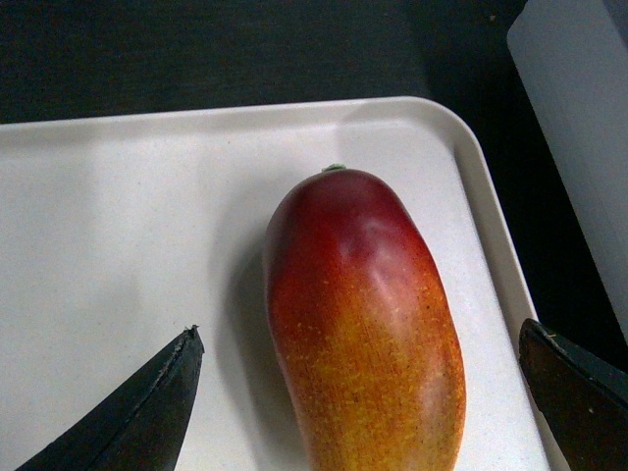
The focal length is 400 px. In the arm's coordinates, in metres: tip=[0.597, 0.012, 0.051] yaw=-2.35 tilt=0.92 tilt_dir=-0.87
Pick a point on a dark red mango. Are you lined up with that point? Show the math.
Dark red mango: pixel (363, 314)
Where the gripper would land, going straight down: (352, 337)
Error right in the image ≈ 0.003 m
Error up in the image ≈ 0.006 m
Image right, in the arm's axes = (cos(yaw), sin(yaw)) = (cos(-2.35), sin(-2.35)) = (-0.703, -0.711)
Image up, in the arm's axes = (-sin(yaw), cos(yaw)) = (0.711, -0.703)
Move = error right * image right + error up * image up = 0.003 * (-0.703, -0.711) + 0.006 * (0.711, -0.703) = (0.002, -0.006) m
Goal = tip + move = (0.597, 0.012) + (0.002, -0.006) = (0.599, 0.006) m
Length of the move = sqrt(0.002^2 + (-0.006)^2) = 0.006 m
Lined up (within 0.02 m)? 0.006 < 0.02, so yes
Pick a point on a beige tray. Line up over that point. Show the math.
Beige tray: pixel (117, 197)
Where the gripper would land, going straight down: (352, 337)
Error right in the image ≈ -0.091 m
Error up in the image ≈ 0.068 m
Image right, in the arm's axes = (cos(yaw), sin(yaw)) = (cos(-2.35), sin(-2.35)) = (-0.703, -0.711)
Image up, in the arm's axes = (-sin(yaw), cos(yaw)) = (0.711, -0.703)
Move = error right * image right + error up * image up = -0.091 * (-0.703, -0.711) + 0.068 * (0.711, -0.703) = (0.112, 0.017) m
Goal = tip + move = (0.597, 0.012) + (0.112, 0.017) = (0.709, 0.029) m
Length of the move = sqrt(0.112^2 + 0.017^2) = 0.113 m
Lined up before moving (within 0.02 m)? 0.113 >= 0.02, so no
